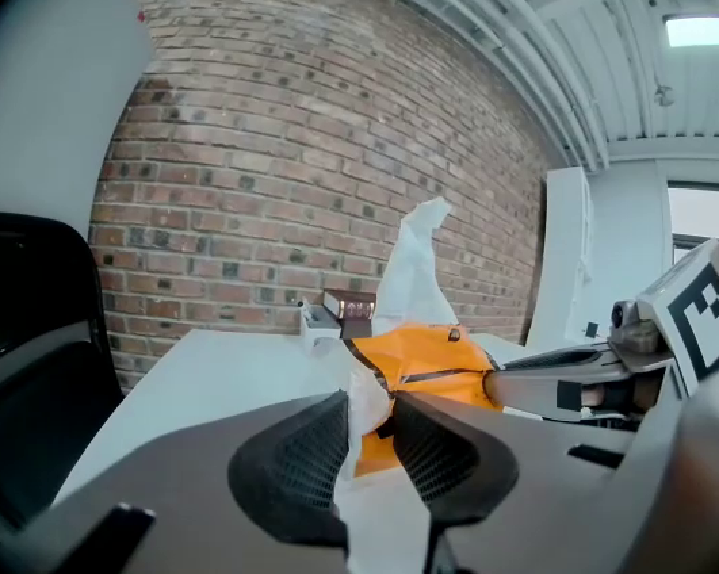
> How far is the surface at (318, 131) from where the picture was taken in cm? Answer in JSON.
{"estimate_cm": 52.7}
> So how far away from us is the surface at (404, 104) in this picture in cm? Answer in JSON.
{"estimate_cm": 61.4}
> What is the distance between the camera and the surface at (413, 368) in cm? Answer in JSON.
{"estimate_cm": 11.9}
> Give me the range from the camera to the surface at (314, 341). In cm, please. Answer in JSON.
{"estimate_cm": 48.3}
